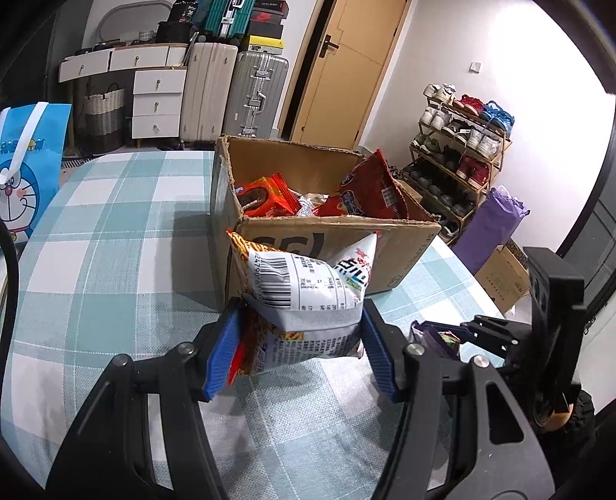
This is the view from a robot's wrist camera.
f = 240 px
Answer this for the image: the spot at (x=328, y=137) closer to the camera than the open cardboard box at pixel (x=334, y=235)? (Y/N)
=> N
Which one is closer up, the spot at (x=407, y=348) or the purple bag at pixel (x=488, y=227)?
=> The spot at (x=407, y=348), by the look of it.
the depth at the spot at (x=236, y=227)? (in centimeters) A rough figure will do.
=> Roughly 13 cm from the viewpoint.
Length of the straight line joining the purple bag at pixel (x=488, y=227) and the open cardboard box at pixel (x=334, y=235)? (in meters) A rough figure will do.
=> The distance is about 1.56 m.
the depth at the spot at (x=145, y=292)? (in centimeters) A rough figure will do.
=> Approximately 17 cm.
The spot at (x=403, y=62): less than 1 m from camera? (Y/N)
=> N
